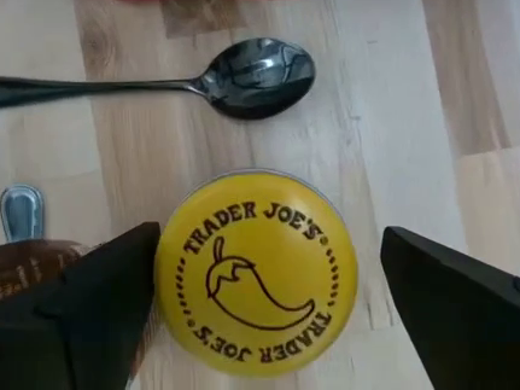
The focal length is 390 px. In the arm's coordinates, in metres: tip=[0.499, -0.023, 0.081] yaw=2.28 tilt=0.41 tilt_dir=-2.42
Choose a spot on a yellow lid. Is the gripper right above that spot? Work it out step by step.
Yellow lid: pixel (256, 261)
Where the gripper would land: (274, 242)
Error right in the image ≈ -0.007 m
Error up in the image ≈ -0.002 m
Image right, in the arm's axes = (cos(yaw), sin(yaw)) = (cos(2.28), sin(2.28)) = (-0.651, 0.759)
Image up, in the arm's axes = (-sin(yaw), cos(yaw)) = (-0.759, -0.651)
Move = error right · image right + error up · image up = -0.007 · (-0.651, 0.759) + (-0.002) · (-0.759, -0.651) = (0.006, -0.004) m
Target = tip + move = (0.499, -0.023) + (0.006, -0.004) = (0.505, -0.027) m
Distance to move = √(0.006² + (-0.004)²) = 0.007 m
Lined up (within 0.02 m)? 0.007 < 0.02, so yes
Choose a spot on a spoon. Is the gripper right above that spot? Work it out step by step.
Spoon: pixel (256, 80)
Where the gripper would land: (274, 242)
Error right in the image ≈ -0.003 m
Error up in the image ≈ 0.066 m
Image right, in the arm's axes = (cos(yaw), sin(yaw)) = (cos(2.28), sin(2.28)) = (-0.651, 0.759)
Image up, in the arm's axes = (-sin(yaw), cos(yaw)) = (-0.759, -0.651)
Move = error right · image right + error up · image up = -0.003 · (-0.651, 0.759) + 0.066 · (-0.759, -0.651) = (-0.048, -0.045) m
Target = tip + move = (0.499, -0.023) + (-0.048, -0.045) = (0.451, -0.068) m
Distance to move = √((-0.048)² + (-0.045)²) = 0.066 m
Lined up (within 0.02 m)? 0.066 ≥ 0.02, so no
